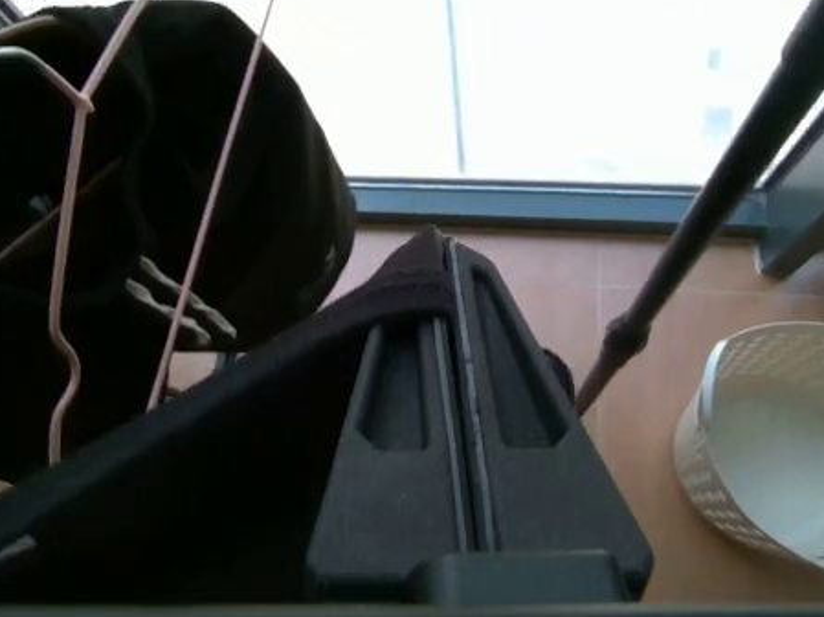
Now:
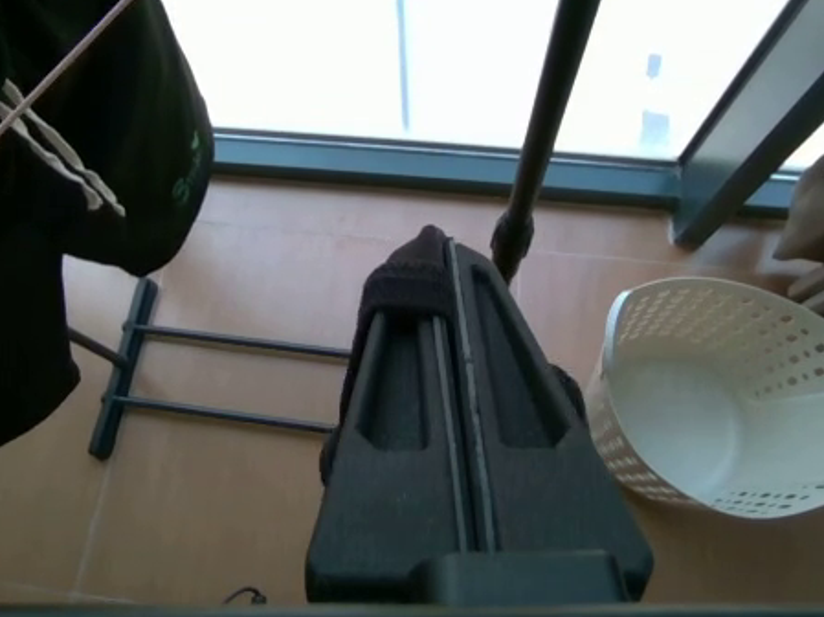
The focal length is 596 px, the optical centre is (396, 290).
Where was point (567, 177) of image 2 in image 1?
[642, 209]
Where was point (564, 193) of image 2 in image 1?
[638, 226]
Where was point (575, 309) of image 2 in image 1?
[659, 346]
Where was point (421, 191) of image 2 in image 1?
[494, 232]
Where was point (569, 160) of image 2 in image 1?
[645, 192]
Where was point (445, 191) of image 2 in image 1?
[518, 231]
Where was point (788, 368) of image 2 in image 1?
out of view
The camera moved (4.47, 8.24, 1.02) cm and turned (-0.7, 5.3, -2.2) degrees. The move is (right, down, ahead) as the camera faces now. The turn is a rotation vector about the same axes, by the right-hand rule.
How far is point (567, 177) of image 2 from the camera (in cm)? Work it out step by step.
Same point in image 1: (642, 209)
Lens distortion: small
Without the rotation = (642, 209) rotated by (0.7, -5.3, 2.2) degrees = (583, 213)
Disparity in y = 213 − 177 = 36 px
Pixels from centre = 213 − 290 = -77 px
Depth = (focal length × move down − pixels from centre × move ahead) / disparity = (596 × 8.24 − (-77) × 1.02) / 36 = (4911.04 − (-78.54)) / 36 = 4989.58 / 36 = 138.6 cm
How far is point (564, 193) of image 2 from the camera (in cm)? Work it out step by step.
Same point in image 1: (638, 226)
Lens distortion: small
Without the rotation = (638, 226) rotated by (0.7, -5.3, 2.2) degrees = (579, 229)
Disparity in y = 229 − 193 = 36 px
Pixels from centre = 229 − 290 = -61 px
Depth = (focal length × move down − pixels from centre × move ahead) / disparity = (596 × 8.24 − (-61) × 1.02) / 36 = (4911.04 − (-62.22)) / 36 = 4973.26 / 36 = 138.1 cm
